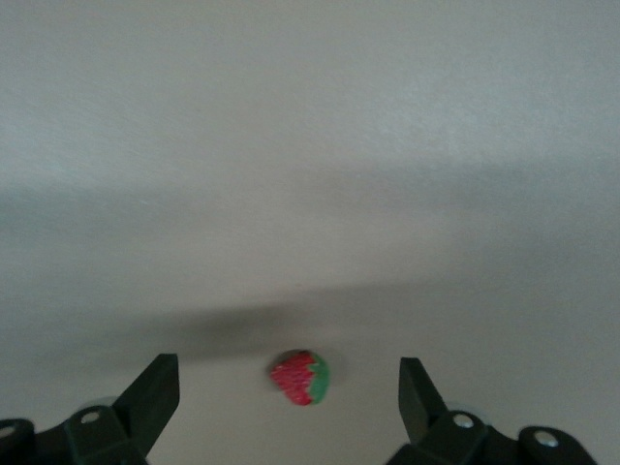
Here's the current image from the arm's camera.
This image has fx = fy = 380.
1. How far is the strawberry in front of your fingers, counting only the gripper's forward direction?
A. 9.2 cm
B. 13.9 cm
C. 21.2 cm
D. 6.0 cm
D.
2. How far should the hand move laterally to line up with the strawberry in centimetres?
0.4 cm to the right.
